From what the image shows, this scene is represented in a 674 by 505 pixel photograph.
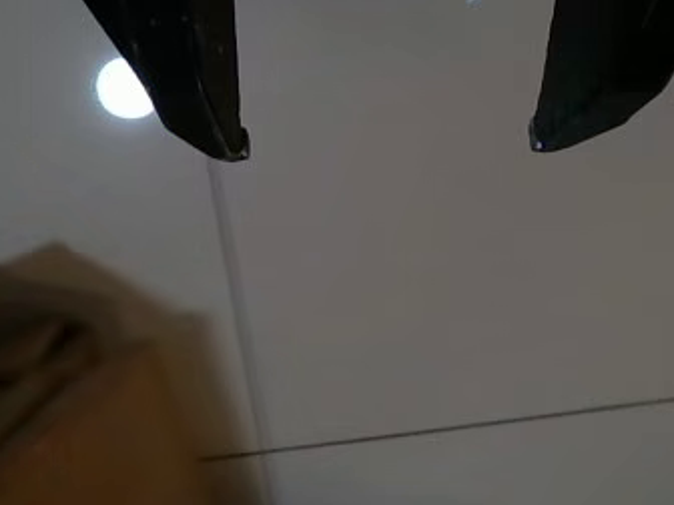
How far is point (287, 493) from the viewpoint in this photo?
802 mm

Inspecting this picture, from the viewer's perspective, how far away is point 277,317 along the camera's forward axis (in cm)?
74.3

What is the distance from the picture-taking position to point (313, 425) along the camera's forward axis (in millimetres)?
782

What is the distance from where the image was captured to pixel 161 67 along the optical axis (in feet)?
0.261

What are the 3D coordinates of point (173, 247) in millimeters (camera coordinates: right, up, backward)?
(-147, 5, -717)

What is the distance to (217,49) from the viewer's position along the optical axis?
0.293 ft

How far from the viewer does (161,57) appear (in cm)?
7.8

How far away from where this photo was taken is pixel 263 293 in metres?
0.735

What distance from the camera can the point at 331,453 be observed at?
791mm

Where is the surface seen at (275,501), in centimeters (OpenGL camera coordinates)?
(-6.2, -25.1, -80.4)

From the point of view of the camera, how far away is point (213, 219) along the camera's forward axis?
0.711 metres
